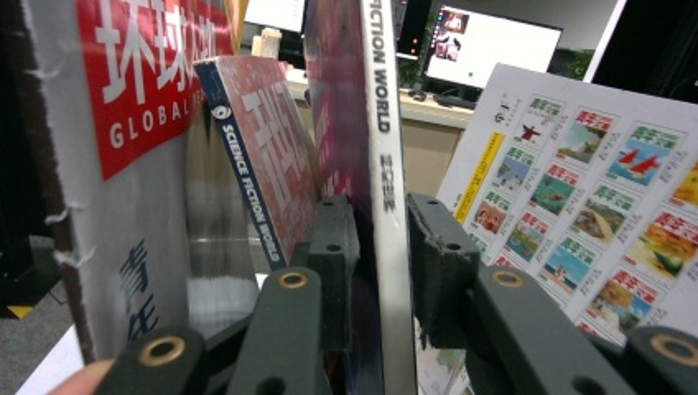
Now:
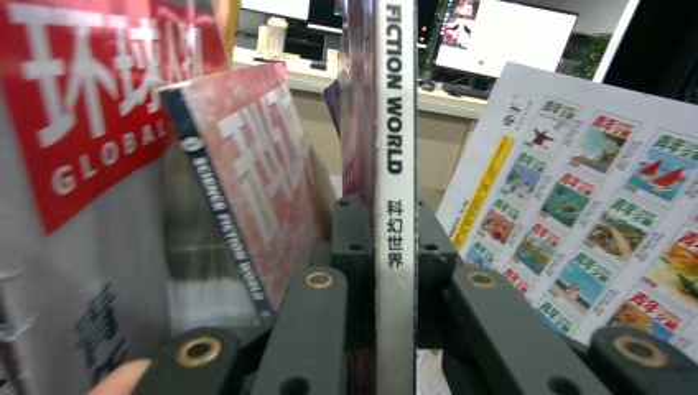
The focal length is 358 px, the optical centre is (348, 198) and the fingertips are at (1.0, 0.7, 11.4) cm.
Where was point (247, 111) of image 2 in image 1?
[262, 93]
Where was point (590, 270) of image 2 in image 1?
[576, 253]
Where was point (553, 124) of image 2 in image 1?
[540, 120]
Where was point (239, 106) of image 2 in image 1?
[256, 87]
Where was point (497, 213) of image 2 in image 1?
[489, 205]
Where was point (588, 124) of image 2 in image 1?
[572, 119]
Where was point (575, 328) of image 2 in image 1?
[563, 308]
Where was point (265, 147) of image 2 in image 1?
[278, 128]
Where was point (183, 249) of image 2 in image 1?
[197, 239]
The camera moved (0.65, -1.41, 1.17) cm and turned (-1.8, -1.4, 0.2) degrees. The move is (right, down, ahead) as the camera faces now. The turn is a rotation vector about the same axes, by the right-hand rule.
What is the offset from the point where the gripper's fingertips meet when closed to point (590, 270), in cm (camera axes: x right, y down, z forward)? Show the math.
In image 1: (576, 253)
Lens distortion: small
With the camera's turn undone = (576, 253) rotated by (1.8, 1.4, -0.2) degrees = (588, 242)
Shift in y = 242 - 270 = -28 px
Pixels from centre = 242 - 198 = 44 px
Depth = (focal length * move down - pixels from centre * move ahead) / shift = (358 * (-1.41) - 44 * 1.17) / (-28) = (-504.78 - 51.48) / (-28) = -556.26 / (-28) = 19.9 cm
Right of the camera ~ 13.6 cm
Down from the camera ~ 4.1 cm
From the fingertips = (right, down, depth) - fingertips = (13.6, 4.1, 19.9) - (1.0, 0.7, 11.4) = (12.6, 3.4, 8.5) cm
If I closed now, would that point be between the fingertips? no
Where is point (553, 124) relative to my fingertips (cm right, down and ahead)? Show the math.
In image 1: (540, 120)
Lens distortion: small
With the camera's turn undone = (540, 120) rotated by (1.8, 1.4, -0.2) degrees = (553, 106)
Shift in y = 106 - 124 = -18 px
Pixels from centre = 106 - 198 = -92 px
Depth = (focal length * move down - pixels from centre * move ahead) / shift = (358 * (-1.41) - (-92) * 1.17) / (-18) = (-504.78 - (-107.64)) / (-18) = -397.14 / (-18) = 22.1 cm
Right of the camera = (x - centre x) * depth / focal length = (553 - 348) * 22.1 / 358 = 12.7 cm
Down from the camera = (y - centre y) * depth / focal length = (124 - 198) * 22.1 / 358 = -4.6 cm
From the fingertips = (right, down, depth) - fingertips = (12.7, -4.6, 22.1) - (1.0, 0.7, 11.4) = (11.7, -5.3, 10.7) cm
If I closed now, would that point be between the fingertips? no
